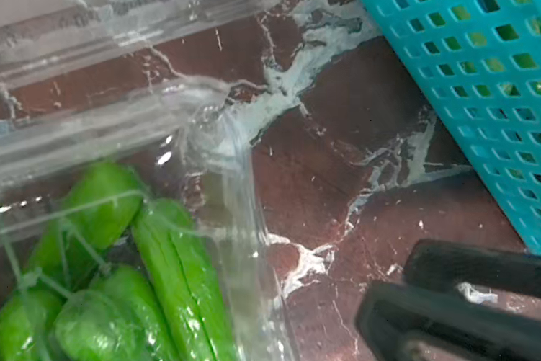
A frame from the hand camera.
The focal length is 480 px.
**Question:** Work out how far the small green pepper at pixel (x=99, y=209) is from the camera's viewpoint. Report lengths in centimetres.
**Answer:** about 15.8 centimetres

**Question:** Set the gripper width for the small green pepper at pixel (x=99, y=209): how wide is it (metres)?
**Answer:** about 0.021 metres

